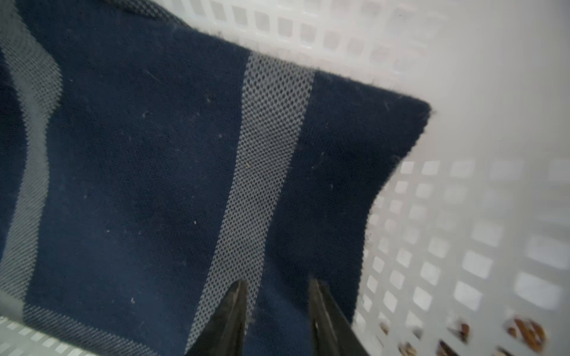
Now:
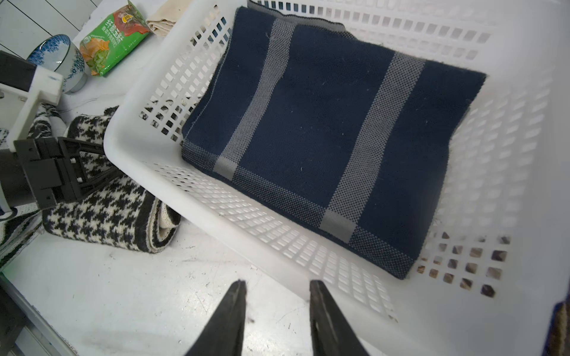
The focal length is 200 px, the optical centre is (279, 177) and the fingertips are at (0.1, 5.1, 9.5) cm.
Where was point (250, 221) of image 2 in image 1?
out of view
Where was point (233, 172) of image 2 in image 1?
[21, 316]
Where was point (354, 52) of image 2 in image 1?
[162, 56]
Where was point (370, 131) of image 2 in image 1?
[242, 208]
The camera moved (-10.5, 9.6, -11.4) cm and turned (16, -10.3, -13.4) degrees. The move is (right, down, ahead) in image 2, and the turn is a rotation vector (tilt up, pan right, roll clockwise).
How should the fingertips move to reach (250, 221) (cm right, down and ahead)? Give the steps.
Match in image 1: out of view, so can't triangulate
Depth ≈ 17.0 cm
Right of the camera ≈ -2.5 cm
Down from the camera ≈ 3.5 cm
From the fingertips = (right, down, depth) − fingertips = (-2.5, 3.5, 17.0) − (0.1, 5.1, 9.5) = (-2.6, -1.6, 7.5) cm
Between the fingers? no
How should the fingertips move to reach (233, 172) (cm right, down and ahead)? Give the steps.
Match in image 1: (21, 316)
Lens distortion: small
Without the rotation = (21, 316) rotated by (-16, 10.3, 13.4) degrees = (35, 308)
Shift in x = 35 − 233 = -198 px
Pixels from centre = 35 − 279 = -244 px
Depth = (focal length × move right − pixels from centre × move ahead) ÷ shift = (200 × (-10.5) − (-244) × (-11.4)) ÷ (-198) = (-2100 − 2781.6) ÷ (-198) = -4881.6 ÷ (-198) = 24.7 cm
Right of the camera = (x − centre x) × depth ÷ focal length = (233 − 279) × 24.7 ÷ 200 = -5.7 cm
Down from the camera = (y − centre y) × depth ÷ focal length = (172 − 177) × 24.7 ÷ 200 = -0.6 cm
From the fingertips = (right, down, depth) − fingertips = (-5.7, -0.6, 24.7) − (0.1, 5.1, 9.5) = (-5.8, -5.7, 15.2) cm
Between the fingers? no
